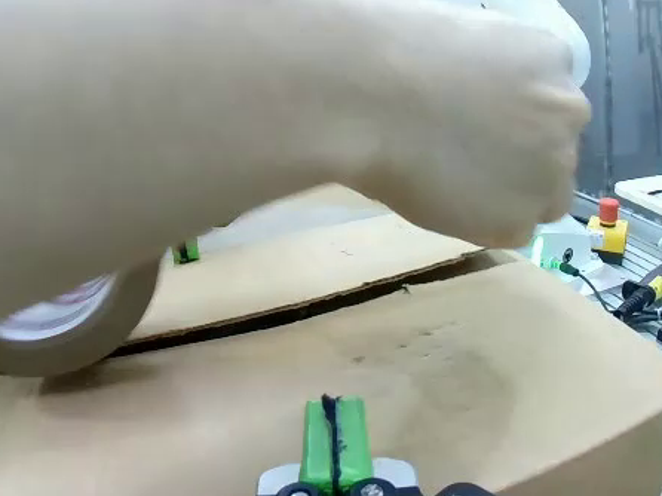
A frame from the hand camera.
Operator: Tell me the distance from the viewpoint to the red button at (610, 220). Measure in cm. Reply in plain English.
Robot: From the look of it, the red button at (610, 220) is 82.5 cm from the camera.
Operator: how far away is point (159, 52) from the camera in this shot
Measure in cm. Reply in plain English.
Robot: Looking through the camera, point (159, 52) is about 10.3 cm away.
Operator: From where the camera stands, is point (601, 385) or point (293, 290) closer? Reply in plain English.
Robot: Depth-wise, of point (601, 385) and point (293, 290), the nearer is point (601, 385).
